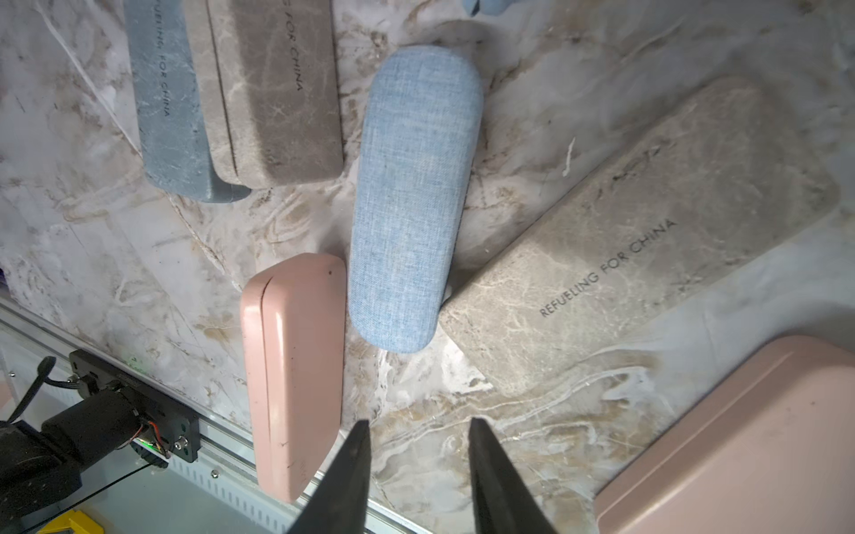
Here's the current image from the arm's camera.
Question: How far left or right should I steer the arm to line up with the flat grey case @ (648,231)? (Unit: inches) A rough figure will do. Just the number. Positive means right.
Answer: 4

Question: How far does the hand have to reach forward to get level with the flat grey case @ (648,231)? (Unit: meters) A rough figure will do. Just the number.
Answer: 0.06

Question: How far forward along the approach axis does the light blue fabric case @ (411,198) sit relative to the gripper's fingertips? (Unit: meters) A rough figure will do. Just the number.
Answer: 0.09

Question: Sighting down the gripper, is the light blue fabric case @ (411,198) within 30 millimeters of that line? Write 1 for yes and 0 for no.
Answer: 0

